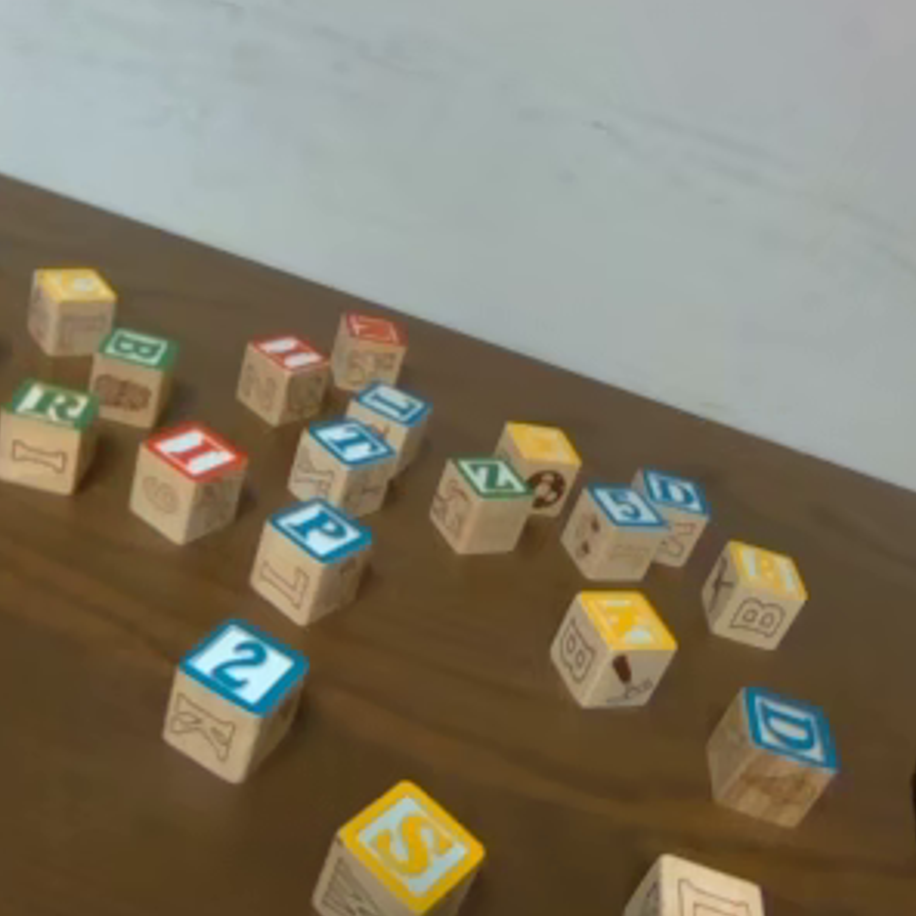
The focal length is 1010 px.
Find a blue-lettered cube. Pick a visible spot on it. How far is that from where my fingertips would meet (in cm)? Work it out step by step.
Where the fingertips would meet: pixel (396, 828), depth ≈ 9.5 cm
Blue-lettered cube: pixel (769, 753), depth ≈ 32.7 cm
Forward = object depth - fingertip depth = 32.7 - 9.5 = 23.2 cm
Right of the fingertips ≈ 12.1 cm
Down from the fingertips ≈ 6.1 cm
Distance = sqrt(forward^2 + right^2 + down^2) = sqrt(23.2^2 + 12.1^2 + 6.1^2) = 26.9 cm
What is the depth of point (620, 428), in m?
0.567
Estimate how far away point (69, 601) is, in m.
0.338
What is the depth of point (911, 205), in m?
0.531
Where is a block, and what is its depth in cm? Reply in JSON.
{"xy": [403, 855], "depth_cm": 25.3}
